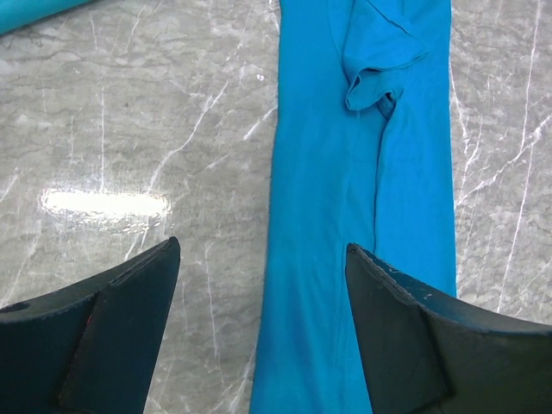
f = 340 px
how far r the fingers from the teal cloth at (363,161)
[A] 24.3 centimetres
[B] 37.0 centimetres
[A]
